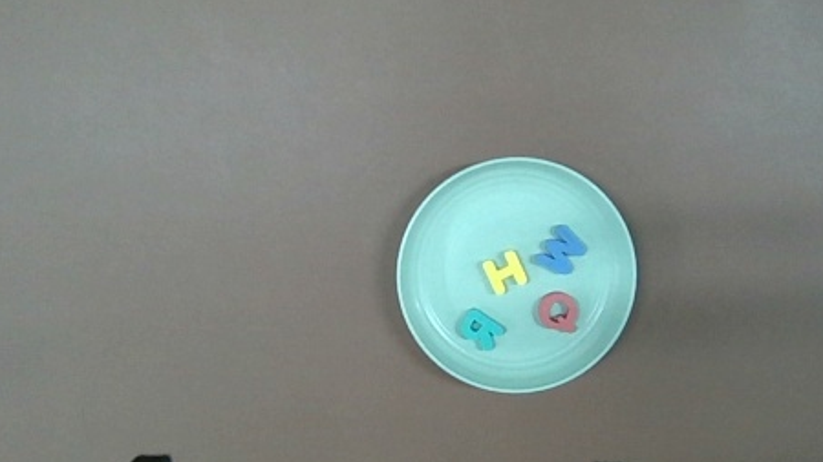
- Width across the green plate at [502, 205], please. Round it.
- 8 in
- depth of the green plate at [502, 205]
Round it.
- 24 in
